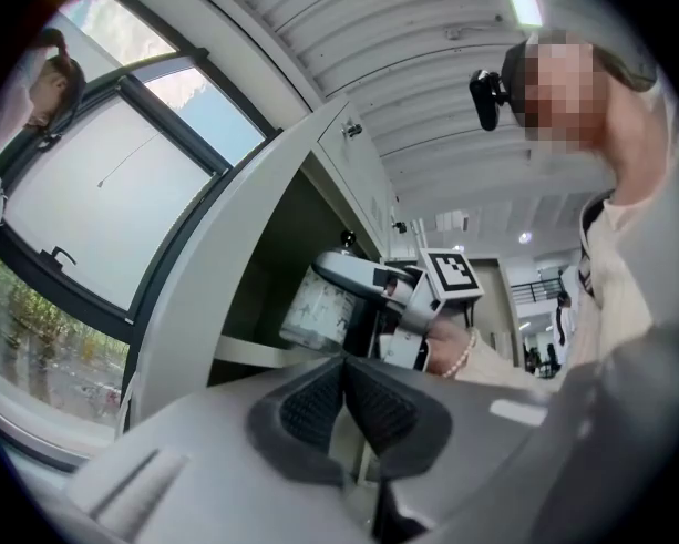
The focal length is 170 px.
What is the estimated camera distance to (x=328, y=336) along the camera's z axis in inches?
5.89

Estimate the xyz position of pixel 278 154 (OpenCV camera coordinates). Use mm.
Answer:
(-53, -104, 125)

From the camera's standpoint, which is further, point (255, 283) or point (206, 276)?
point (255, 283)

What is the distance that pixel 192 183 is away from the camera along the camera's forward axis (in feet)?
1.90

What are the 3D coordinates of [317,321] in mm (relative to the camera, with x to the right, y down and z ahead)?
(-21, 47, 153)

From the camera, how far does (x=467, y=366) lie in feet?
0.42

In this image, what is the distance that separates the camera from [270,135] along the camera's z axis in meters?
1.05

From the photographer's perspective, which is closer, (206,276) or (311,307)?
(206,276)

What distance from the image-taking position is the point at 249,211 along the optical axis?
9.9 cm

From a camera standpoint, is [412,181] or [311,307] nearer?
[311,307]

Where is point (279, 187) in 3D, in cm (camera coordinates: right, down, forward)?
(-4.9, -6.9, 12.4)

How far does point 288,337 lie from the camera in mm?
157

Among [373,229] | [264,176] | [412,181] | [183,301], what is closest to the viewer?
[183,301]

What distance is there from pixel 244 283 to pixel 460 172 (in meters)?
2.00

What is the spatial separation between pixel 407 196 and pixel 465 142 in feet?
2.63

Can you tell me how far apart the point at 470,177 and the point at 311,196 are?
1.95m

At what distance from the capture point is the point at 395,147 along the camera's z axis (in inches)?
49.93

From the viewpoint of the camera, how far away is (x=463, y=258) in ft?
0.58

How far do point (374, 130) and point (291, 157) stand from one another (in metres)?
1.54

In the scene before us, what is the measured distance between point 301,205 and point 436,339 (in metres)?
0.26

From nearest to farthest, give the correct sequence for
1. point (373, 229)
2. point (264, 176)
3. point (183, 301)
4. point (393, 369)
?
1. point (183, 301)
2. point (393, 369)
3. point (264, 176)
4. point (373, 229)

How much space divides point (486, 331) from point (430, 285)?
0.18 meters

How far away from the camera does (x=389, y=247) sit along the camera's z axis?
40.6 centimetres
